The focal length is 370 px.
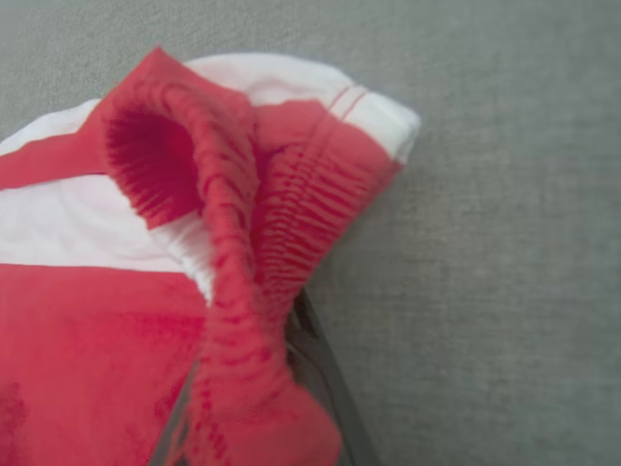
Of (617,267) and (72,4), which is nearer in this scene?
(617,267)

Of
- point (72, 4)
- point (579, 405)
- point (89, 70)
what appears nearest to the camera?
point (579, 405)

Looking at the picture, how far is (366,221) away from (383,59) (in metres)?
0.044

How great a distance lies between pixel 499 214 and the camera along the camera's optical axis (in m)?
0.081

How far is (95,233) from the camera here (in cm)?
11.4

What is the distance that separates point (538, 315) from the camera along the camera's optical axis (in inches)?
2.99

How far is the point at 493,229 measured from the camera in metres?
0.081

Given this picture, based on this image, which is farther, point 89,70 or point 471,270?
point 89,70

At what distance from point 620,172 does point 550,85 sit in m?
0.022

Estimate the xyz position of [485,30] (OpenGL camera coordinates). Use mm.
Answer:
(41, 48, -90)

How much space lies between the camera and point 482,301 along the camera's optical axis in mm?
80

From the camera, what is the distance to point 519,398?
0.075 meters

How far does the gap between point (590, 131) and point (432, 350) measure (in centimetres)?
5.4

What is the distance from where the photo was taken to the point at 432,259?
85 mm

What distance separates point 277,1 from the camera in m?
0.120

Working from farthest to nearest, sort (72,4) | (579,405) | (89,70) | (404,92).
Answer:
(72,4)
(89,70)
(404,92)
(579,405)

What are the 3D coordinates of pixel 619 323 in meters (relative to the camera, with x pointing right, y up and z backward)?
(0.054, -0.016, -0.071)

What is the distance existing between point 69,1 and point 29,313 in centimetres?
19.8

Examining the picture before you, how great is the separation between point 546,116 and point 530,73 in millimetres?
11

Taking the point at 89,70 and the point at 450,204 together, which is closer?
the point at 450,204

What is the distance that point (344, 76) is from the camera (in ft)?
0.333

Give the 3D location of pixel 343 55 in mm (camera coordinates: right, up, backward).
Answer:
(9, 50, -104)
